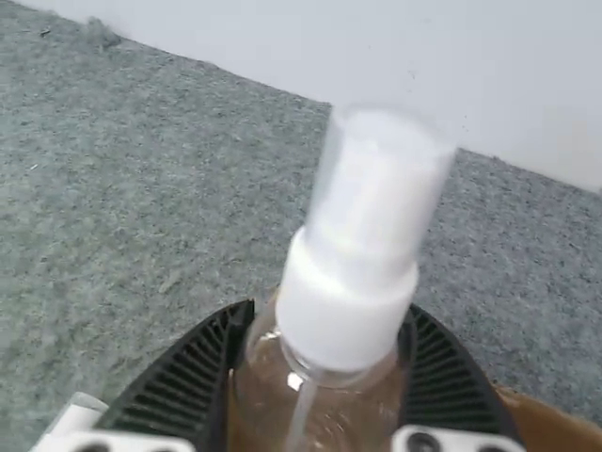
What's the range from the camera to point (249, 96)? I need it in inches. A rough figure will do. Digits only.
16
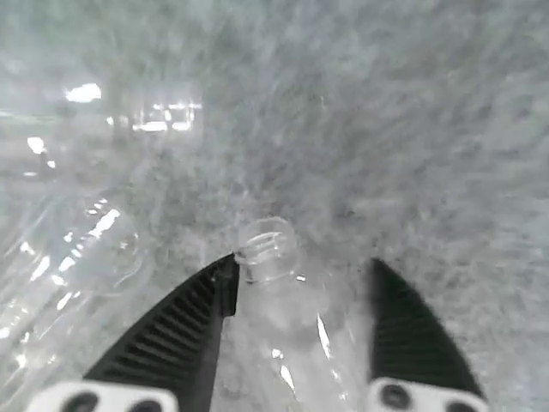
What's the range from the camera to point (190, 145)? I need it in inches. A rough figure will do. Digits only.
5
